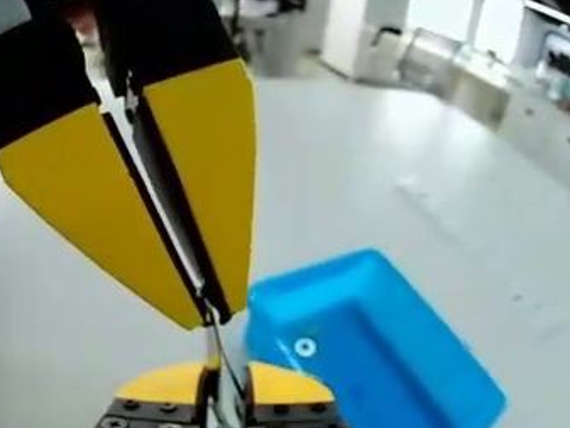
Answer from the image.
Kindly provide the distance between the stored washer @ (x=305, y=347) and the point at (x=315, y=88). Measure in cm.

about 69.0 cm

Kindly provide the distance between the point at (x=141, y=214) and the blue container @ (x=423, y=406). Measure in cm.

about 27.3 cm

Kindly provide the distance between the point at (x=356, y=54) and the point at (x=452, y=93). Measure in cm.

about 118.5 cm

Kindly provide the distance between the point at (x=263, y=249) and the point at (x=449, y=39). Measure in cm.

about 267.3 cm

